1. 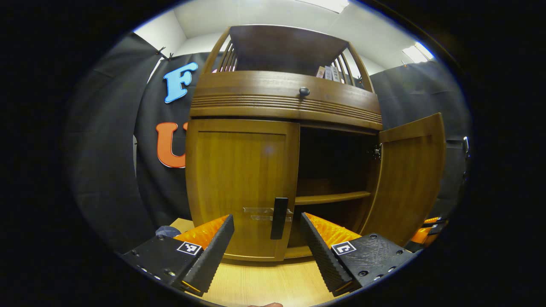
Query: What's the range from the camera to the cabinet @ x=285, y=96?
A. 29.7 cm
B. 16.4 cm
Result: A. 29.7 cm
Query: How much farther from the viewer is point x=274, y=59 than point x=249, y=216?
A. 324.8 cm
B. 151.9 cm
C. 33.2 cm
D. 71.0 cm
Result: C. 33.2 cm
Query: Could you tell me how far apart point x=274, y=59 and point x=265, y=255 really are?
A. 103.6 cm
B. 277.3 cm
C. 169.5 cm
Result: A. 103.6 cm
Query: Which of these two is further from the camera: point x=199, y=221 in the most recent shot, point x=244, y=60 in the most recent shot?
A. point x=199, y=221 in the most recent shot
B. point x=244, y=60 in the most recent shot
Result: B. point x=244, y=60 in the most recent shot
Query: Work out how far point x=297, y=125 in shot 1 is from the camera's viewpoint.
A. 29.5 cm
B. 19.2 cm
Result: A. 29.5 cm
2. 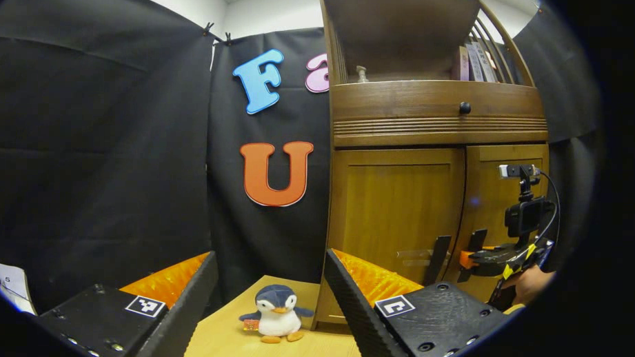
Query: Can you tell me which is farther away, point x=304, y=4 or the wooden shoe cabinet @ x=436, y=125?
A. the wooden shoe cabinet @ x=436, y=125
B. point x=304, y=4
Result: B. point x=304, y=4
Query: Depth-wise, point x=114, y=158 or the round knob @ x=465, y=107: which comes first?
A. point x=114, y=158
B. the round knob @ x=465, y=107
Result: B. the round knob @ x=465, y=107
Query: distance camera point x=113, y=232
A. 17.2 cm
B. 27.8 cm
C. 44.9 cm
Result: C. 44.9 cm
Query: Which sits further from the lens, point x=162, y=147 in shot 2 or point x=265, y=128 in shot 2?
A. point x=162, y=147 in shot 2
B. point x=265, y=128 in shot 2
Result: B. point x=265, y=128 in shot 2
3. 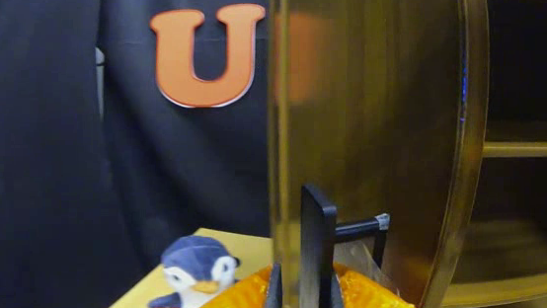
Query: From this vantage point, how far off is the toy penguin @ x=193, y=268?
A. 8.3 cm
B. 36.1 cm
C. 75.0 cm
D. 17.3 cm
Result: B. 36.1 cm
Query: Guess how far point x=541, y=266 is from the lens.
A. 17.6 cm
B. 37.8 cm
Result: B. 37.8 cm
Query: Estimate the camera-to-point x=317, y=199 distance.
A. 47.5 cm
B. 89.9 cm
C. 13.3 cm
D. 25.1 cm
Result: C. 13.3 cm
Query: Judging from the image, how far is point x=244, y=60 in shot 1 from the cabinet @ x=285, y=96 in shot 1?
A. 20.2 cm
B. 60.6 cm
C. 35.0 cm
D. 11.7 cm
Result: B. 60.6 cm
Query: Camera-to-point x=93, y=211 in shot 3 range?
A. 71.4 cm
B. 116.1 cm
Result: A. 71.4 cm
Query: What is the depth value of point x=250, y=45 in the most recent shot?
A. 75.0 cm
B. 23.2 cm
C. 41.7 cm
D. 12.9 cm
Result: A. 75.0 cm
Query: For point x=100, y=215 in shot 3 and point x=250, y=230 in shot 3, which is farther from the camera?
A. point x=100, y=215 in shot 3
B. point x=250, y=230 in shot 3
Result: B. point x=250, y=230 in shot 3
